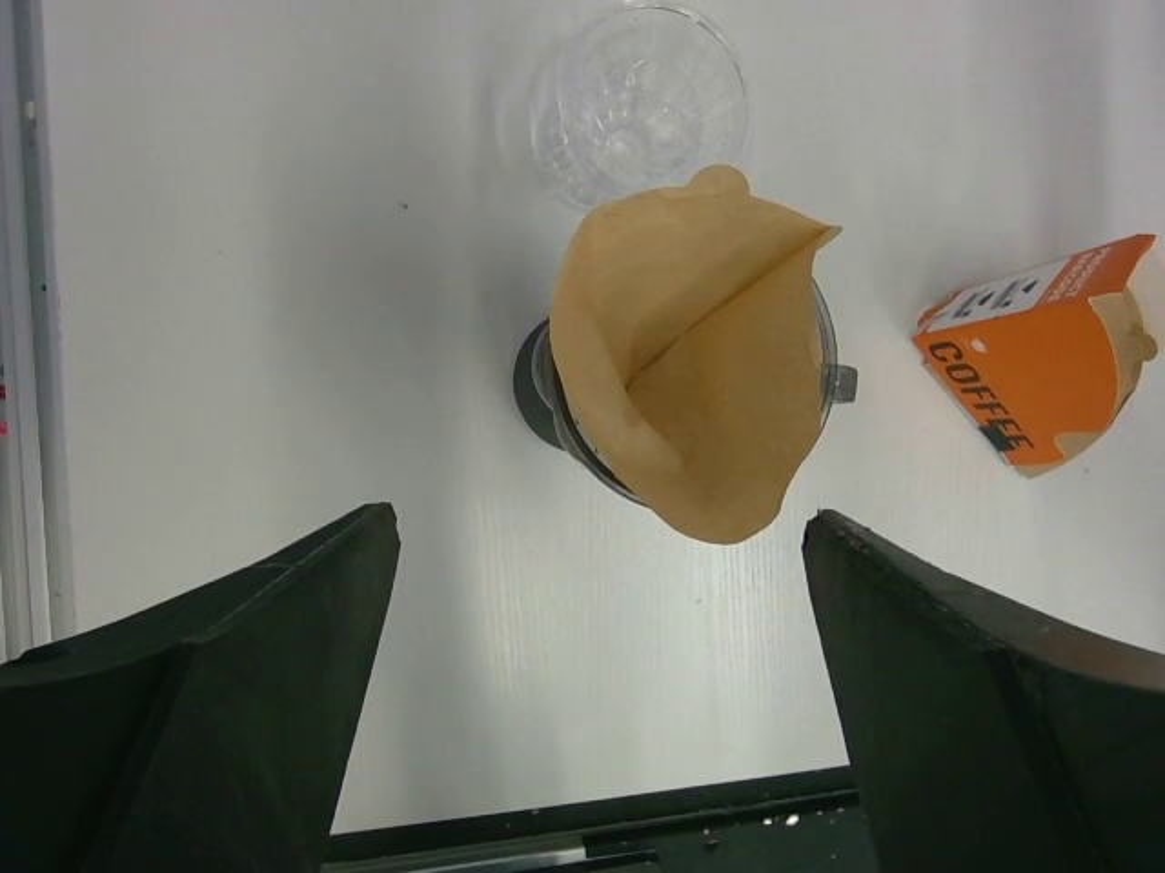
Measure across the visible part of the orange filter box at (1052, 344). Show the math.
Actual size ≈ 11.6 cm
Edge pixels: (1028, 269), (1085, 446)
Size in pixels = √((1085 − 1028)² + (446 − 269)²) = 186 px
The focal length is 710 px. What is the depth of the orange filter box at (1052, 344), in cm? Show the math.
Distance from the camera = focal length × actual size / size in pixels = 710 × 11.6 / 186 = 44.3 cm
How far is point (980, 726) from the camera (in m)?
0.080
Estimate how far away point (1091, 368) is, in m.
0.394
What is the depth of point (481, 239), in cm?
43.5
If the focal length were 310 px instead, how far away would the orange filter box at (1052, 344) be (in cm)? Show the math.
Distance from the camera = focal length × actual size / size in pixels = 310 × 11.6 / 186 = 19.3 cm
